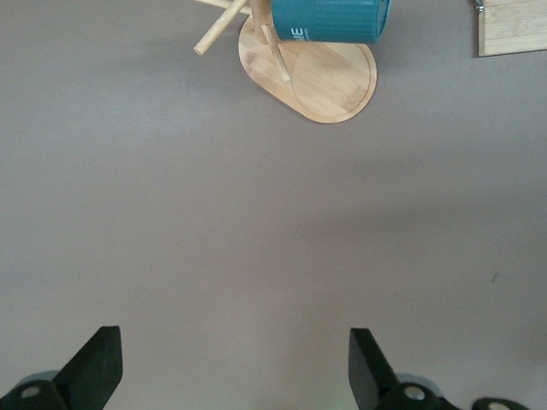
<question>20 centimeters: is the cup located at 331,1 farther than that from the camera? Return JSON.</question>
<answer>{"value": true}</answer>
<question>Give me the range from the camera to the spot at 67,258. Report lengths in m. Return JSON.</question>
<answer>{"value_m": 0.641}</answer>
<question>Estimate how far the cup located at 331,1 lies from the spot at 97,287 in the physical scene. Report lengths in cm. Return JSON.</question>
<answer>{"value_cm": 57.2}</answer>
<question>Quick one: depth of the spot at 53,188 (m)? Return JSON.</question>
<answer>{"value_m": 0.618}</answer>
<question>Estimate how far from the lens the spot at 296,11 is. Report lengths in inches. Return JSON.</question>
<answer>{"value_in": 14.0}</answer>
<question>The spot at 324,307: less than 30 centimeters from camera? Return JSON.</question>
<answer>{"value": false}</answer>
